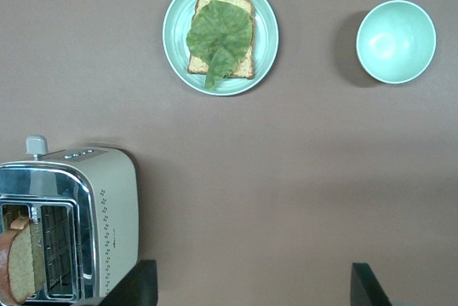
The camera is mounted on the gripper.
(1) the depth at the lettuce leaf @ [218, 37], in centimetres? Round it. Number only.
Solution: 56
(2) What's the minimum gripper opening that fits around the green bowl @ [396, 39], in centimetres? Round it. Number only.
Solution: 13
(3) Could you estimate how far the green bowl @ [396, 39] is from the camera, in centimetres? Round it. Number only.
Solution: 59
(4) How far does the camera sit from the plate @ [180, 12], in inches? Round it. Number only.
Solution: 23
